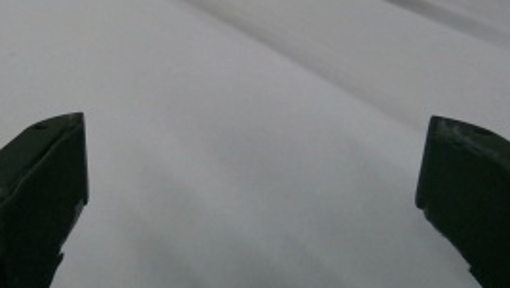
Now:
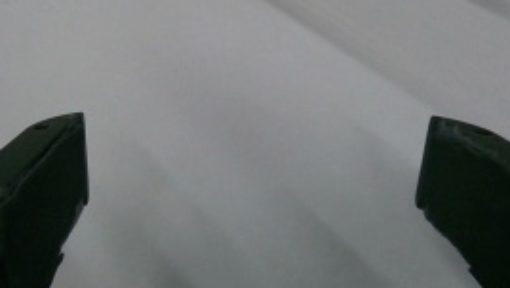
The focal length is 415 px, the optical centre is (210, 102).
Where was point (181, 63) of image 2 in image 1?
[173, 100]
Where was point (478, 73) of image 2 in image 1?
[449, 90]
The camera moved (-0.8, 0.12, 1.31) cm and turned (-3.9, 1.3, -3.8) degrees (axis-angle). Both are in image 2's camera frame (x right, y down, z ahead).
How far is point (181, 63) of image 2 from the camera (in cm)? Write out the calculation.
Same point in image 1: (173, 100)
Lens distortion: small
With the camera's turn undone = (173, 100) rotated by (3.9, -1.3, 3.8) degrees = (165, 69)
Disparity in x = 165 − 181 = -16 px
Pixels from centre = 165 − 210 = -45 px
Depth = (focal length × move right − pixels from centre × move ahead) / disparity = (415 × (-0.8) − (-45) × 1.31) / (-16) = (-332 − (-58.95)) / (-16) = -273.05 / (-16) = 17.1 cm
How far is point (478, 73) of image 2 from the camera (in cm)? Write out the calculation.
Same point in image 1: (449, 90)
Lens distortion: small
With the camera's turn undone = (449, 90) rotated by (3.9, -1.3, 3.8) degrees = (439, 77)
Disparity in x = 439 − 478 = -39 px
Pixels from centre = 439 − 210 = 229 px
Depth = (focal length × move right − pixels from centre × move ahead) / disparity = (415 × (-0.8) − 229 × 1.31) / (-39) = (-332 − 299.99) / (-39) = -631.99 / (-39) = 16.2 cm
